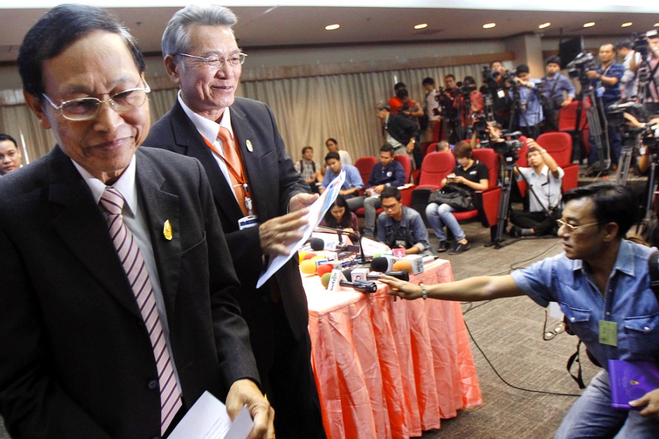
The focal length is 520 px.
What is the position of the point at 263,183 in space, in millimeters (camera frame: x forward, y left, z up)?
(1438, 182, 100)

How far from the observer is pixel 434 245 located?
261 inches

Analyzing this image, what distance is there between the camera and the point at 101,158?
2.66ft

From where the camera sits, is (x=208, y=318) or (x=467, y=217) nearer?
(x=208, y=318)

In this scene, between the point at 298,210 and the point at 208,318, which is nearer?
the point at 208,318

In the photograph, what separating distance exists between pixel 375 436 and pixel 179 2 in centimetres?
543

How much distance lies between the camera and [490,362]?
10.8 feet

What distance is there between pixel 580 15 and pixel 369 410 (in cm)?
1118

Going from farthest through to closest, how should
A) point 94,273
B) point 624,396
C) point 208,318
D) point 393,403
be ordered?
point 393,403
point 624,396
point 208,318
point 94,273

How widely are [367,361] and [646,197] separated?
3.73 meters

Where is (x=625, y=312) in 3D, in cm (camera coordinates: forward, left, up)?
(179, -102, -32)

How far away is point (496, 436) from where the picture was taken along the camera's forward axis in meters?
2.49

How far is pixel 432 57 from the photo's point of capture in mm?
11656

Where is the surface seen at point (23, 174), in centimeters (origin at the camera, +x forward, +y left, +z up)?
(84, 50, 7)

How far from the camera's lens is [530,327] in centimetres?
373

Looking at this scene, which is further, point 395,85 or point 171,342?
point 395,85

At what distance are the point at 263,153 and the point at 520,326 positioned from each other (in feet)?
9.71

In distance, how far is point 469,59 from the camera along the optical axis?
1216cm

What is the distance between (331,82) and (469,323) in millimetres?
7558

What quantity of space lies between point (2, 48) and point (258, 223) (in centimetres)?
733

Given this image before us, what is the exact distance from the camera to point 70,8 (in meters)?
0.78

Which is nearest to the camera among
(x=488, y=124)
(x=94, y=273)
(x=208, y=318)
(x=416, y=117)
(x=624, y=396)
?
(x=94, y=273)

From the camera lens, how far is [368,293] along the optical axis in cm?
232
